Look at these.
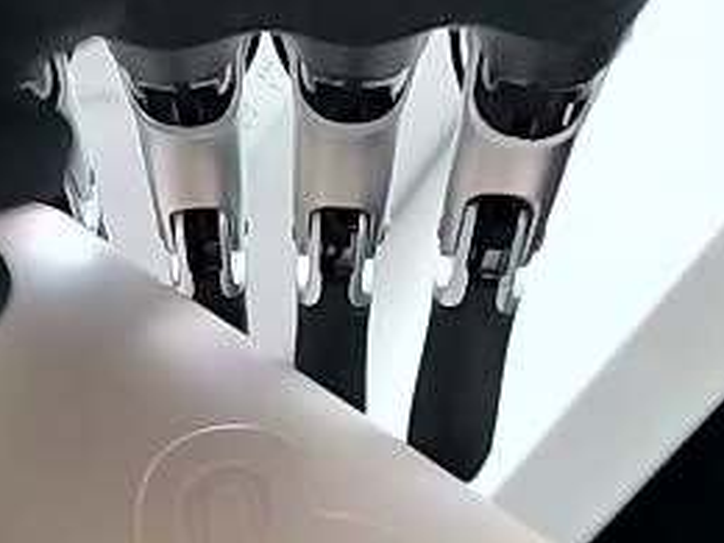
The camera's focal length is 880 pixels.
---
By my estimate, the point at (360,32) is 8.3 centimeters from the camera.
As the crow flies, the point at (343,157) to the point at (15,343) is 6.3 centimeters.
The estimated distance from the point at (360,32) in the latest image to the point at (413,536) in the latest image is 5.3 centimeters.
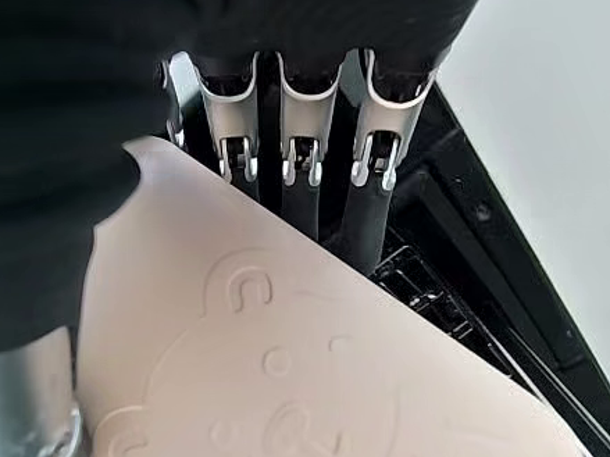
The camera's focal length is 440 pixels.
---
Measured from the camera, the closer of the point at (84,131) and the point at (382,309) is the point at (84,131).
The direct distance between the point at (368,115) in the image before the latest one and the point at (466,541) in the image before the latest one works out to 6.5 centimeters.
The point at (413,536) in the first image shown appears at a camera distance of 9.7 centimeters.
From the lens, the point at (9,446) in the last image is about 6.8 centimeters away.
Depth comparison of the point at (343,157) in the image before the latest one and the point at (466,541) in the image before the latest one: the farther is the point at (343,157) in the image before the latest one.
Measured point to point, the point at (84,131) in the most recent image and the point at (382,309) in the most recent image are 7.3 centimeters apart.
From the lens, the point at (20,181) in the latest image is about 4.9 centimeters away.
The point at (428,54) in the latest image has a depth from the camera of 8.5 centimeters.
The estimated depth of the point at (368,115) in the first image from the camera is 13.5 centimeters.
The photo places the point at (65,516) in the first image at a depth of 9.0 centimeters.
